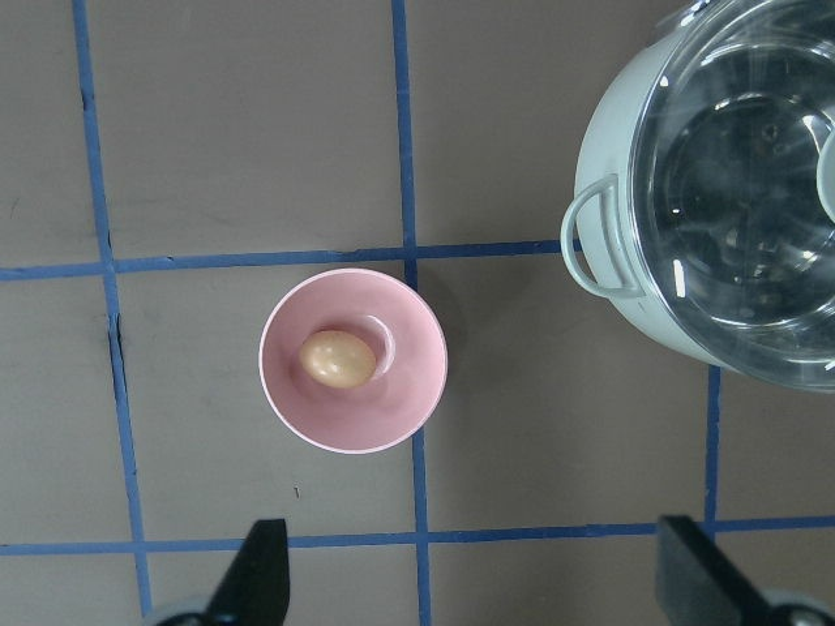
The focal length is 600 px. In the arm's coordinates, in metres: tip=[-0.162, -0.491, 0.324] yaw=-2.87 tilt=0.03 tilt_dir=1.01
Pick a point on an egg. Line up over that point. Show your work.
Egg: pixel (337, 359)
Spot straight below the gripper: (447, 348)
Offset right in the picture ≈ -0.081 m
Offset up in the picture ≈ -0.010 m
Picture right, in the arm's axes = (cos(yaw), sin(yaw)) = (cos(-2.87), sin(-2.87)) = (-0.963, -0.268)
Picture up, in the arm's axes = (-sin(yaw), cos(yaw)) = (0.268, -0.963)
Move = offset right · picture right + offset up · picture up = -0.081 · (-0.963, -0.268) + (-0.010) · (0.268, -0.963) = (0.075, 0.031) m
Target = tip + move = (-0.162, -0.491) + (0.075, 0.031) = (-0.087, -0.460) m
Length of the move = √(0.075² + 0.031²) = 0.081 m
Lined up already (within 0.02 m)? 0.081 ≥ 0.02, so no
